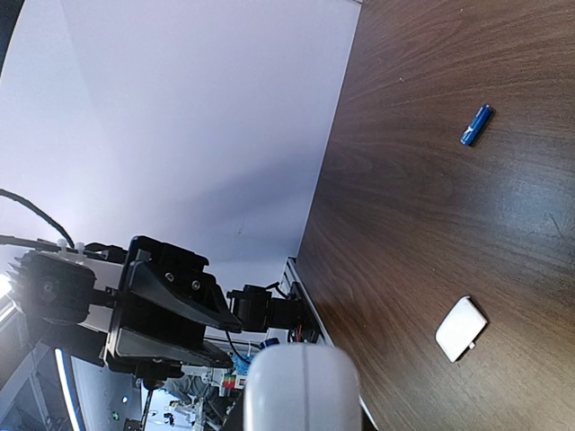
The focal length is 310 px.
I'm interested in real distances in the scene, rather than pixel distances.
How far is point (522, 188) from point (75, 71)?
34.67 inches

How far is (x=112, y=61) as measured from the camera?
1.929 feet

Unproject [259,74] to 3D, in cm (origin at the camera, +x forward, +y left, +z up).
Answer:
(65.5, 7.6, 32.2)

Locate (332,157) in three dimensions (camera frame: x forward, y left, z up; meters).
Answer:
(0.618, -0.085, 0.116)

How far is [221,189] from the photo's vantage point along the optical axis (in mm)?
703

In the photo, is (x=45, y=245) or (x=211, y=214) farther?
(x=211, y=214)

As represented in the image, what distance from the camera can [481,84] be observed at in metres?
0.24

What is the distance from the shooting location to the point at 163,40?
601mm

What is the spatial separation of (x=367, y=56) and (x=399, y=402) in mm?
574

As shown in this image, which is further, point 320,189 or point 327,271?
point 320,189

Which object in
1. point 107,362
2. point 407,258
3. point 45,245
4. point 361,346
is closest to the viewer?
point 107,362

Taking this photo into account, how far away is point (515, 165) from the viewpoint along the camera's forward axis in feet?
0.64

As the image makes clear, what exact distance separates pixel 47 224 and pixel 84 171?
19.4cm

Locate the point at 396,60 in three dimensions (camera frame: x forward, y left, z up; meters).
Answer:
(0.413, -0.163, 0.237)

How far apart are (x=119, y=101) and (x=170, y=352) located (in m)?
0.68

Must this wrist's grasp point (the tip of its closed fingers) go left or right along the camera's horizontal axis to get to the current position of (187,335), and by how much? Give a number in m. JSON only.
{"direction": "left", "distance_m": 0.077}

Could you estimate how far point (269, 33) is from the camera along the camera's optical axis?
638 millimetres

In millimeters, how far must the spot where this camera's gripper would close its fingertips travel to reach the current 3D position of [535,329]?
173

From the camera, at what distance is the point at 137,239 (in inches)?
7.75

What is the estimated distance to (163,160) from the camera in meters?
0.67

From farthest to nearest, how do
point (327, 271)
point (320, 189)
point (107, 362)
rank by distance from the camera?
point (320, 189) → point (327, 271) → point (107, 362)

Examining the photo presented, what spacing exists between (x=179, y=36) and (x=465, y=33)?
24.26 inches

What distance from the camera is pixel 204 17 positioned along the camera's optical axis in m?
0.60

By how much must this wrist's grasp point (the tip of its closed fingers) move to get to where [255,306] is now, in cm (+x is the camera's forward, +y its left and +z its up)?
(45.0, 6.8, -11.7)

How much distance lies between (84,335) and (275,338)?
607mm

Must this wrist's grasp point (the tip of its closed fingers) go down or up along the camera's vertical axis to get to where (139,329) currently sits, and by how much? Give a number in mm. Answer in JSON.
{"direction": "down", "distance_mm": 21}
